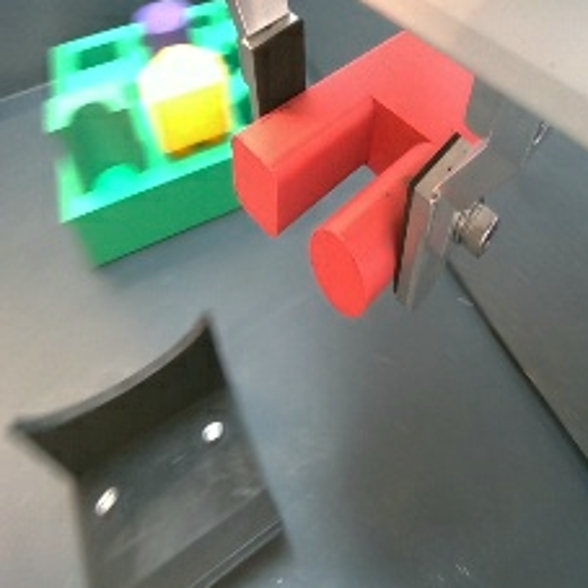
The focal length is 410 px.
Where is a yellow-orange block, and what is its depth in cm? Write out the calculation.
Pixel: (185, 89)
Edge pixels: (148, 108), (226, 80)
Span in the image = √((226 - 148)² + (108 - 80)²) = 83 px
True span ≈ 6.6 cm
Distance from the camera = focal length · true span / span in the image = 410 · 6.6 / 83 = 32.6 cm
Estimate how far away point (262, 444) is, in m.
0.30
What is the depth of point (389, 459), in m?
0.29
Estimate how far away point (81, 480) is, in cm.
27.9
